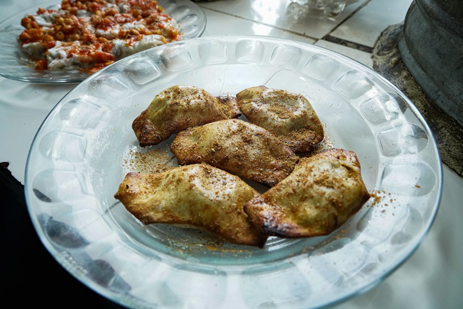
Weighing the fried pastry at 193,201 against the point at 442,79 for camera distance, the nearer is the fried pastry at 193,201.
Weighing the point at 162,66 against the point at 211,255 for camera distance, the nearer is the point at 211,255.
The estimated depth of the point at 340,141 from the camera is thirty-three centimetres.
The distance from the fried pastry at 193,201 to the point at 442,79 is twenty-two centimetres.
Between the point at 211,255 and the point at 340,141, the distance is fourteen centimetres.
